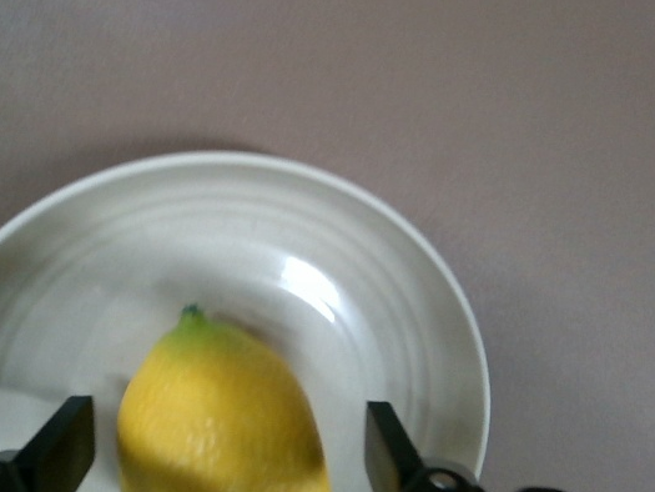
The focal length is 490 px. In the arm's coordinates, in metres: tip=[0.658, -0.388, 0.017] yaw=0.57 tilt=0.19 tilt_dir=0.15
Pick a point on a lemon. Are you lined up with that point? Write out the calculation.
Lemon: at (223, 436)
Where the gripper would land: (230, 425)
Error right in the image ≈ -0.005 m
Error up in the image ≈ 0.021 m (measured parallel to the ground, though from here the point appears below the landing spot)
Image right, in the arm's axes = (cos(yaw), sin(yaw)) = (cos(0.57), sin(0.57)) = (0.842, 0.540)
Image up, in the arm's axes = (-sin(yaw), cos(yaw)) = (-0.540, 0.842)
Move = error right × image right + error up × image up = -0.005 × (0.842, 0.540) + 0.021 × (-0.540, 0.842) = (-0.016, 0.015) m
Goal = tip + move = (0.658, -0.388) + (-0.016, 0.015) = (0.642, -0.373) m
Distance to move = √((-0.016)² + 0.015²) = 0.022 m
Lined up (within 0.02 m)? 0.022 ≥ 0.02, so no
